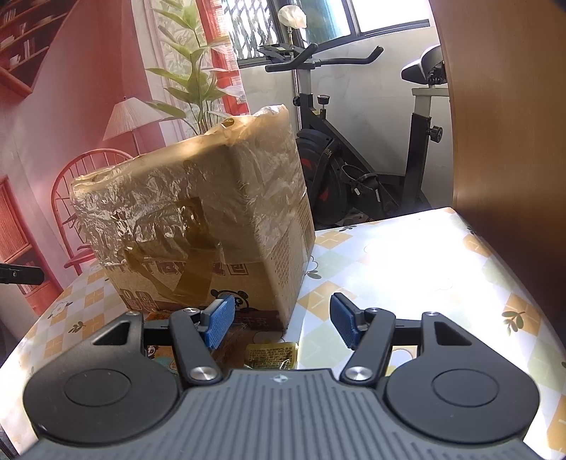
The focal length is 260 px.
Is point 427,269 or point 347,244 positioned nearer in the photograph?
point 427,269

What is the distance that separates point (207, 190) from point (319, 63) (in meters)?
1.10

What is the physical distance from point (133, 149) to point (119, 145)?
56mm

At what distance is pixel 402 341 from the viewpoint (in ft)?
0.27

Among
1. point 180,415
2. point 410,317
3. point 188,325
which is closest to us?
point 180,415

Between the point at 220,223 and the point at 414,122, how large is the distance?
0.75 metres

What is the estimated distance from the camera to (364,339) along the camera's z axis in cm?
7.3

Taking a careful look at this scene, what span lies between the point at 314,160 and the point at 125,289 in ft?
3.36

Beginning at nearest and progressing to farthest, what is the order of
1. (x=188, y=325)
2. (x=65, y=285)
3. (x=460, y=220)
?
(x=188, y=325) < (x=460, y=220) < (x=65, y=285)

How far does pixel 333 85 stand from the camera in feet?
4.02

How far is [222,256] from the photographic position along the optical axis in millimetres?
246

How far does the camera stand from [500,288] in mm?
229

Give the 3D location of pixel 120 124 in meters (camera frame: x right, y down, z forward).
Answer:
(-0.574, -0.391, 0.762)

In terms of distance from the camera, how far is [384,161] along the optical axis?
3.932 feet

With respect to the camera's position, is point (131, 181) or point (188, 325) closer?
point (188, 325)

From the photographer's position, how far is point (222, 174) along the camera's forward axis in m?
0.20

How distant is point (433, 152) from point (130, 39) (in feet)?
4.18

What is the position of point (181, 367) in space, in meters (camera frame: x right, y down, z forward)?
(-0.026, 0.035, 0.059)

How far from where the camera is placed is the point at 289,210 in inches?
12.02

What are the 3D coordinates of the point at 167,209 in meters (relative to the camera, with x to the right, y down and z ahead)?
(-0.108, -0.023, 0.236)

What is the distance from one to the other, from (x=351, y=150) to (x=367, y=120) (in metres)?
0.31

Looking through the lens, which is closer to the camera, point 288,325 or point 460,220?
point 288,325

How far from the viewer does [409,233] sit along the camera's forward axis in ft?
1.31
